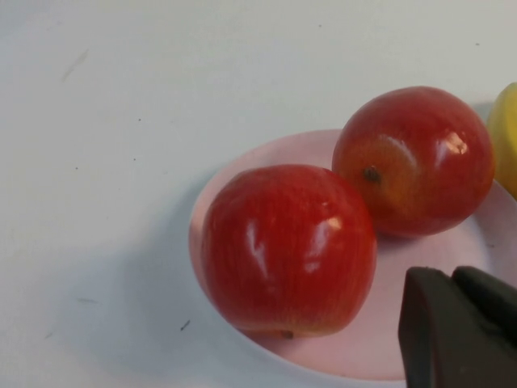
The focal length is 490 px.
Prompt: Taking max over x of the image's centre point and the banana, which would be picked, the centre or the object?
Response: The object

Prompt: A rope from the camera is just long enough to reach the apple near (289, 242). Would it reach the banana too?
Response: No

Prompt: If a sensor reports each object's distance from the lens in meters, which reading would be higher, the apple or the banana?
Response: The banana

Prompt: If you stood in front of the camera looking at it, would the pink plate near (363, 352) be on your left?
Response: Yes

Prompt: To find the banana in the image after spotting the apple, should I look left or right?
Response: Right

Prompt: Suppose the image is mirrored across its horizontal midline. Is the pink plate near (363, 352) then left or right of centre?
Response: Right

